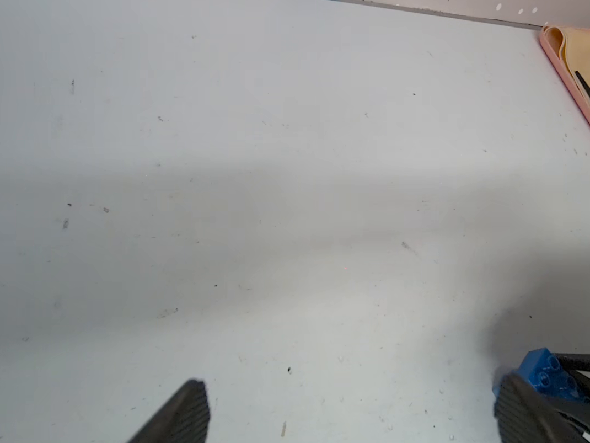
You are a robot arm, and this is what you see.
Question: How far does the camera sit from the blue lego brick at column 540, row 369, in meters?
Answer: around 0.255 m

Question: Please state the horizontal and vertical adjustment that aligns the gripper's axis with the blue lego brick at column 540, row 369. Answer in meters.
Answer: right by 0.132 m and down by 0.135 m

